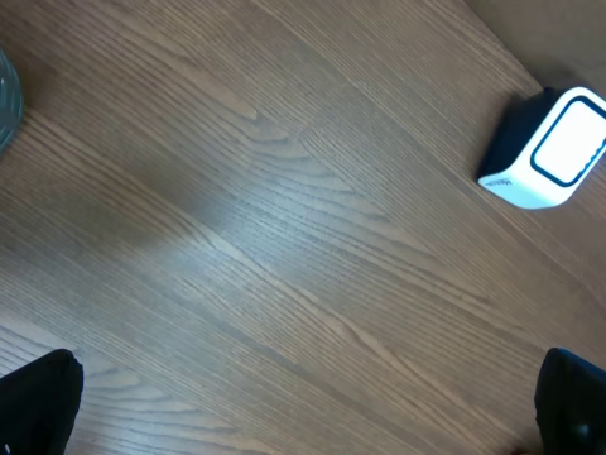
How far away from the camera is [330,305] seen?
1.500 ft

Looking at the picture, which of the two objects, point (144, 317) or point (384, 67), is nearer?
point (144, 317)

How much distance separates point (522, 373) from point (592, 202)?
0.251m

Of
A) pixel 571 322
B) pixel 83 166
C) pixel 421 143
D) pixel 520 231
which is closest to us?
pixel 83 166

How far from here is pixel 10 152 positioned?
35.3 centimetres

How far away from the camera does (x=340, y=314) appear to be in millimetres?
462

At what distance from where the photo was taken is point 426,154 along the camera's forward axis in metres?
0.476

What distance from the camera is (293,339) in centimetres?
44.8

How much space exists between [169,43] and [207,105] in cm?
6.5

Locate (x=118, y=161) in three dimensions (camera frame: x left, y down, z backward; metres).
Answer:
(0.173, -0.062, -0.379)

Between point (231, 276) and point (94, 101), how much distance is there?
0.683 ft

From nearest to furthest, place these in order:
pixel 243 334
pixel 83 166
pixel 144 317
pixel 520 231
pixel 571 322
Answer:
1. pixel 83 166
2. pixel 144 317
3. pixel 243 334
4. pixel 520 231
5. pixel 571 322

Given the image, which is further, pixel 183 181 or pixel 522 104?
pixel 522 104

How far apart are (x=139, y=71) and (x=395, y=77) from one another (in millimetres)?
267

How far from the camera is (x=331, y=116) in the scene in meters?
0.437

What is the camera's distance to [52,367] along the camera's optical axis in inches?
3.26

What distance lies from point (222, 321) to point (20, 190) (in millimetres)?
222

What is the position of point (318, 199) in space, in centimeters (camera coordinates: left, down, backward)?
(-1.7, -3.0, -44.1)

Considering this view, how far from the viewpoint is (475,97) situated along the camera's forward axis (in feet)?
1.603

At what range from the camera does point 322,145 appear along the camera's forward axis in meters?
0.437

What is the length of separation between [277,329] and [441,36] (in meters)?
0.378

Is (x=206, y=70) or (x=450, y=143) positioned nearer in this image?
(x=206, y=70)

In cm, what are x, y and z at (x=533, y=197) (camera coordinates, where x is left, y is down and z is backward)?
(-26.5, -3.4, -47.4)
